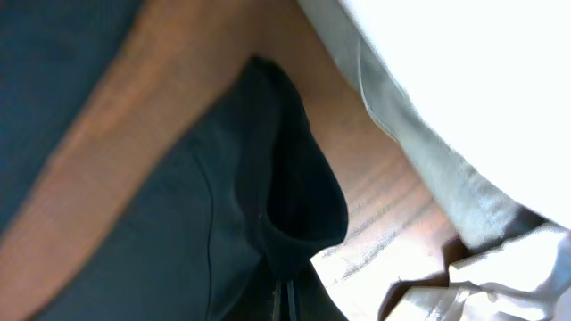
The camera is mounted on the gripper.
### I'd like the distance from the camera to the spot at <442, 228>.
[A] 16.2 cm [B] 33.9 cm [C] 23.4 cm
A

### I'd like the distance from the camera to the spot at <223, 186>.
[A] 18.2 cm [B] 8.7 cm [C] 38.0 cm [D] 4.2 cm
A

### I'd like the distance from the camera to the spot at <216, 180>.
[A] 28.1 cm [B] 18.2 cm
B

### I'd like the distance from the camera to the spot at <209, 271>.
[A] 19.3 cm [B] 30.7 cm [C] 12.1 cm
A

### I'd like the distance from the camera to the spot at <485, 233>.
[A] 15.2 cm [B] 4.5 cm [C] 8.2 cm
A

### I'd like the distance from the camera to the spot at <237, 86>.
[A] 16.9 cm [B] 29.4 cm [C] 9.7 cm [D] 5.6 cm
A

